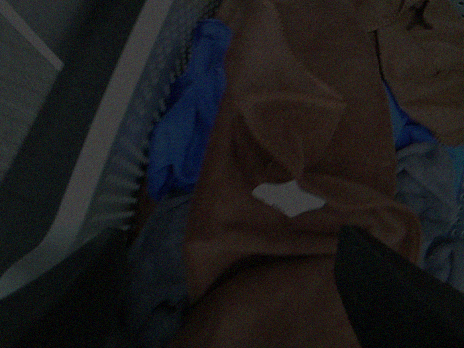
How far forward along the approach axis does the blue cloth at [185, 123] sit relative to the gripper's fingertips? Approximately 0.146m.
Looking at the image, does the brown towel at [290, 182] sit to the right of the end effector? yes
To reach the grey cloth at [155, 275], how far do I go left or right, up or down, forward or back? Move the gripper 0.052m to the left, 0.096m down and 0.108m forward.
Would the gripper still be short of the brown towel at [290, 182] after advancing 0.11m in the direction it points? no
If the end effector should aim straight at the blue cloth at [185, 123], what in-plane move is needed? 0.030m to the left and 0.005m up.
